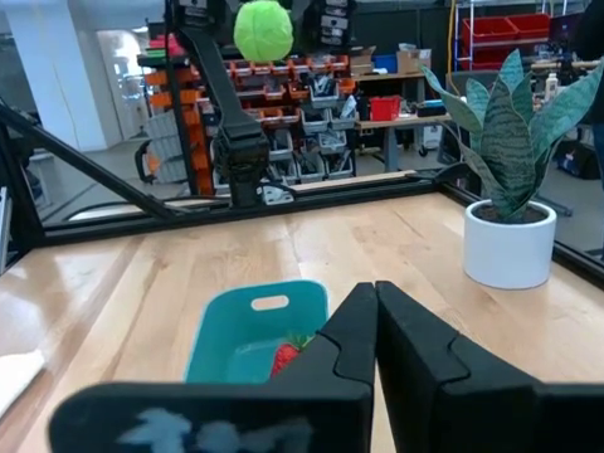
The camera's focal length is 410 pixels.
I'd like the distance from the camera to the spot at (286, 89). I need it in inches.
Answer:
85.4in
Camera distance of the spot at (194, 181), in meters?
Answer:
2.636m
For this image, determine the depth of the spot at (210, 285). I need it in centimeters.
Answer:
51.4cm
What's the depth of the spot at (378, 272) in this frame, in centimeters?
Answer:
49.4cm
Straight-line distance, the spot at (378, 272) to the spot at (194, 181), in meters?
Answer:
2.300m
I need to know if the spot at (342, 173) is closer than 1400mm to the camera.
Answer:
nope
